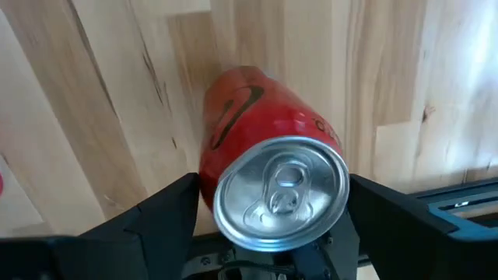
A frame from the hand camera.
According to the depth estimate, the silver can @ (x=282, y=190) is 9.4 centimetres from the camera.
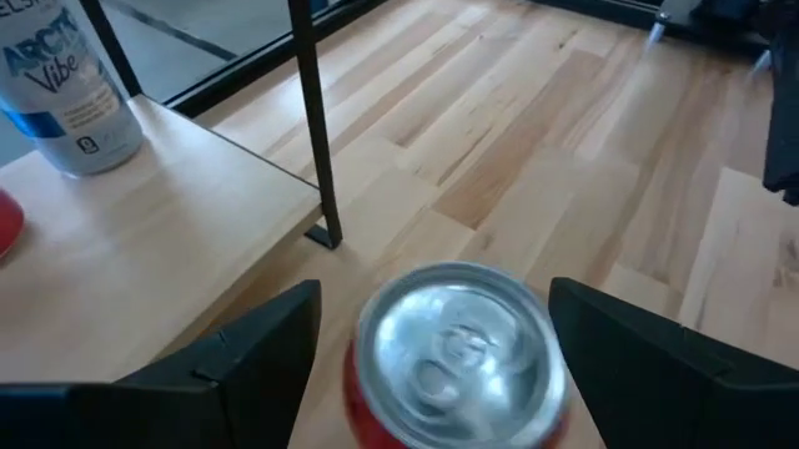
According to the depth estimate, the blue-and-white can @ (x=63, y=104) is 22.1 centimetres from the camera.
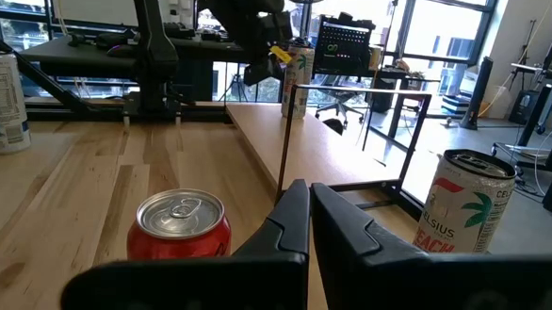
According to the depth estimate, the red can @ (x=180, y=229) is 18.0 centimetres from the camera.
